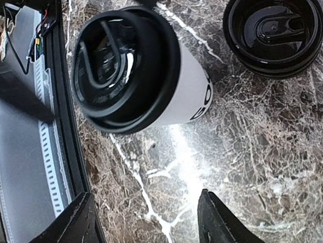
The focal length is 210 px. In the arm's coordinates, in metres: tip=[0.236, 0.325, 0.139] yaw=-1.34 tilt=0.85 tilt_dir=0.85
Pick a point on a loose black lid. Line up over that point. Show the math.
Loose black lid: at (273, 25)
Going straight down, the gripper lands at: (217, 168)
Error right in the image ≈ 0.071 m
Error up in the image ≈ 0.124 m
Image right, in the arm's axes = (cos(yaw), sin(yaw)) = (cos(-1.34), sin(-1.34)) = (0.229, -0.973)
Image up, in the arm's axes = (-sin(yaw), cos(yaw)) = (0.973, 0.229)
Move = error right * image right + error up * image up = 0.071 * (0.229, -0.973) + 0.124 * (0.973, 0.229) = (0.137, -0.041) m
New position = tip + move = (0.236, 0.325) + (0.137, -0.041) = (0.373, 0.284) m
Length of the move = sqrt(0.137^2 + (-0.041)^2) = 0.143 m
Lined up to begin with (within 0.02 m)? 0.143 >= 0.02, so no
